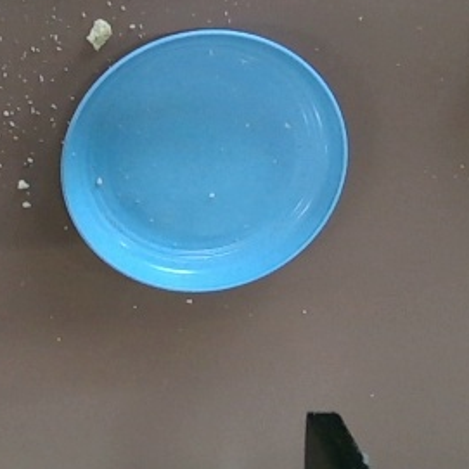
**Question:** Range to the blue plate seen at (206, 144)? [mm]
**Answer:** Looks like 472 mm.

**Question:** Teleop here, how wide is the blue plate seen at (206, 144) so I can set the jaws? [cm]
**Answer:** 19.5 cm, roughly.

